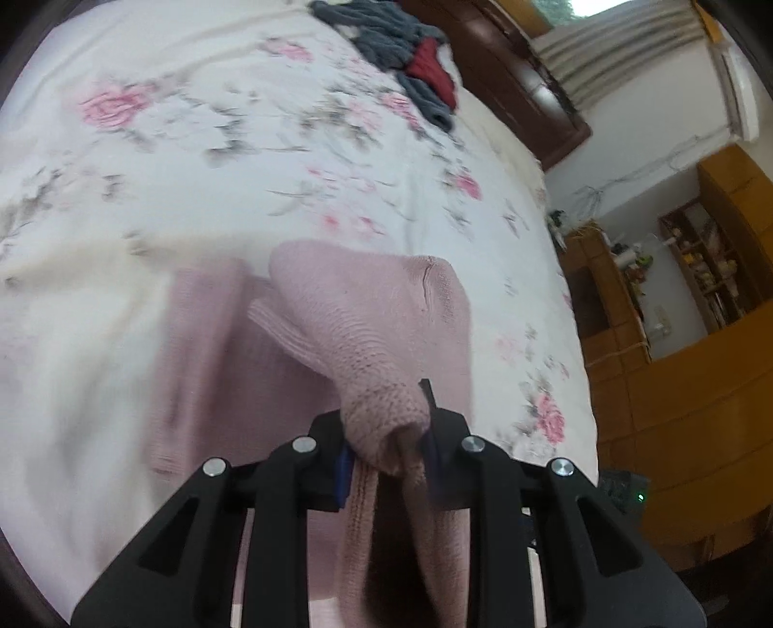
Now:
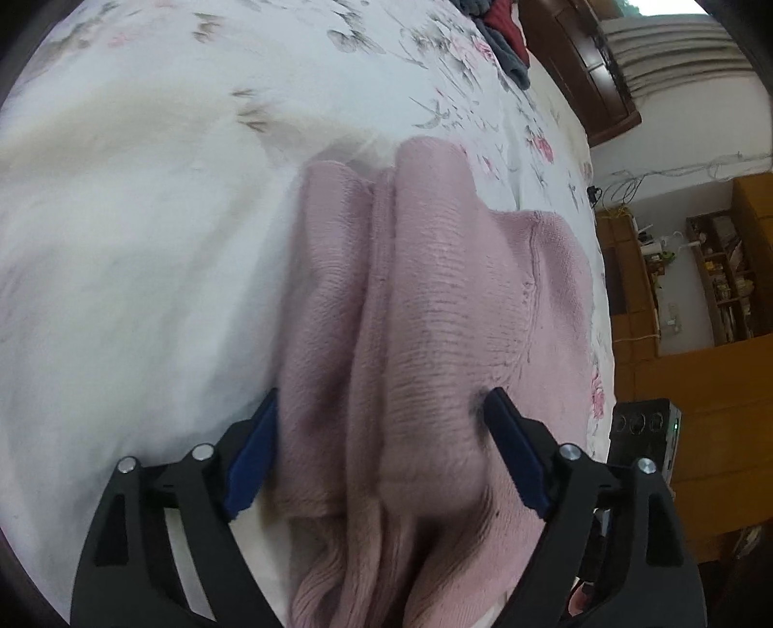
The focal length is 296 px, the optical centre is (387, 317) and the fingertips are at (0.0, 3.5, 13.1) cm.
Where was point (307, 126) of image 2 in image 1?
[174, 245]
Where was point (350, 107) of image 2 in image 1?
[208, 221]
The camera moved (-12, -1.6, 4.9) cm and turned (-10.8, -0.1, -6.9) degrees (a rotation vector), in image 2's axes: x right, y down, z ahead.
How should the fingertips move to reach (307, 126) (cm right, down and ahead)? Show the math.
In image 1: (174, 245)
Lens distortion: too large to triangulate
Depth: about 11.7 cm
Right of the camera: about -3.9 cm
Down from the camera: about -9.2 cm
From the fingertips = (right, down, depth) - fingertips = (-3.9, -9.2, 11.7) - (0.0, 3.5, 13.1) = (-3.9, -12.7, -1.4) cm
If I closed now, would that point be between the fingertips? no
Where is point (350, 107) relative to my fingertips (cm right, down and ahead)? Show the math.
In image 1: (208, 221)
Lens distortion: too large to triangulate
Depth: about 14.2 cm
Right of the camera: about -2.2 cm
Down from the camera: about -12.4 cm
From the fingertips = (right, down, depth) - fingertips = (-2.2, -12.4, 14.2) - (0.0, 3.5, 13.1) = (-2.2, -15.9, 1.1) cm
If I closed now, would that point be between the fingertips? no
